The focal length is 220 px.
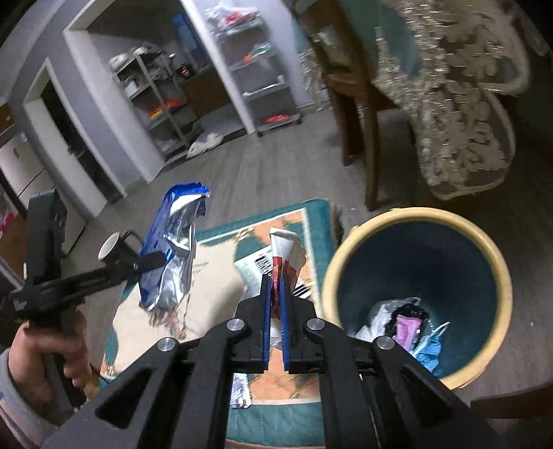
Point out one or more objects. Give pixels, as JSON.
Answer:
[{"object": "trash bin", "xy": [493, 253]}]

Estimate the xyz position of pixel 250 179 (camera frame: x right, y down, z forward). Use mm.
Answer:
(-132, -230, 1102)

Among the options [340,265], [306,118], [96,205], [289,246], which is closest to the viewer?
[289,246]

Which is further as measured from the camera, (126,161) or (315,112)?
(126,161)

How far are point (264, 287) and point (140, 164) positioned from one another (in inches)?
88.25

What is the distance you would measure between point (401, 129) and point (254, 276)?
110.4 centimetres

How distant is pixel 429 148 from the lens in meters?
0.248

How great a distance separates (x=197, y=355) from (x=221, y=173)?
4.349 ft

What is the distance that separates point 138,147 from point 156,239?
2.153 meters

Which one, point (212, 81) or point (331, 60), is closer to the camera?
point (331, 60)

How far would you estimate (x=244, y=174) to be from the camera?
45.82 inches

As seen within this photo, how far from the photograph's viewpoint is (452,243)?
0.851 feet

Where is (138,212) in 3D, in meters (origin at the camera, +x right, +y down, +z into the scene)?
(-1.072, -0.097, 1.477)

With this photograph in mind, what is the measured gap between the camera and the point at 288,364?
6.4 centimetres

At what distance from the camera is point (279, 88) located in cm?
127.0

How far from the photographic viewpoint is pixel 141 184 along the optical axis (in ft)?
6.459

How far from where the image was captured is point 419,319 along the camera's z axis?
306 mm

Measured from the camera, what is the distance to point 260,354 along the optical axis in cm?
6.5
